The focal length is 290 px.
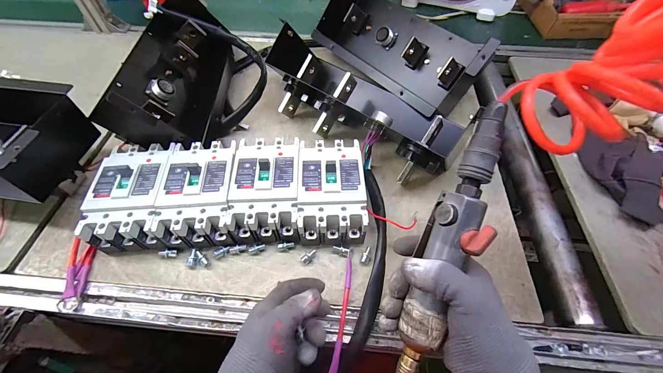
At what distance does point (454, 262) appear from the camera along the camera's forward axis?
0.795 feet

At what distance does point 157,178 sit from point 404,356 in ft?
1.22

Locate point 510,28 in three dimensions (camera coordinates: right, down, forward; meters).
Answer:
(0.473, -0.418, 0.767)

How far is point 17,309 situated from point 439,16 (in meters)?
1.01

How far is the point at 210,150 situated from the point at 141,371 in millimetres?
545

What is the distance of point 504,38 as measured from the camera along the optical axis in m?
0.76

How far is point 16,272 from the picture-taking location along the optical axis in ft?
1.28

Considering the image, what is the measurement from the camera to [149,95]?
0.50 meters

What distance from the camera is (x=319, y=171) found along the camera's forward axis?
409 millimetres

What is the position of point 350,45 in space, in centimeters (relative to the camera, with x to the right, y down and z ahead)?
(4.4, -32.9, 67.6)

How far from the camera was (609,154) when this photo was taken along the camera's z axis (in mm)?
468

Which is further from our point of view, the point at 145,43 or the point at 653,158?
the point at 145,43

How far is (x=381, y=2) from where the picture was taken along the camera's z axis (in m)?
0.65

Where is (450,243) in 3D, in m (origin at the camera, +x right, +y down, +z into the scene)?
(0.102, 0.049, 0.249)

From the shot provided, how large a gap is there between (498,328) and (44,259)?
1.809 feet

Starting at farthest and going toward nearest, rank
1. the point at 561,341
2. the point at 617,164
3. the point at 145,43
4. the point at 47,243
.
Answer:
1. the point at 145,43
2. the point at 617,164
3. the point at 47,243
4. the point at 561,341

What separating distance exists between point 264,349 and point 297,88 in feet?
1.39

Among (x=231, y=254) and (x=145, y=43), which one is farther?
(x=145, y=43)

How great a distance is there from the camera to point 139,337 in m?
0.61

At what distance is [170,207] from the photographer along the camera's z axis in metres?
0.38

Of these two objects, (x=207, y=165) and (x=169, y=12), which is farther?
(x=169, y=12)

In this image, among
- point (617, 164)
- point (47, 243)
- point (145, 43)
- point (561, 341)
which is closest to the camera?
point (561, 341)

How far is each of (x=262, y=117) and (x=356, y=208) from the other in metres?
0.30
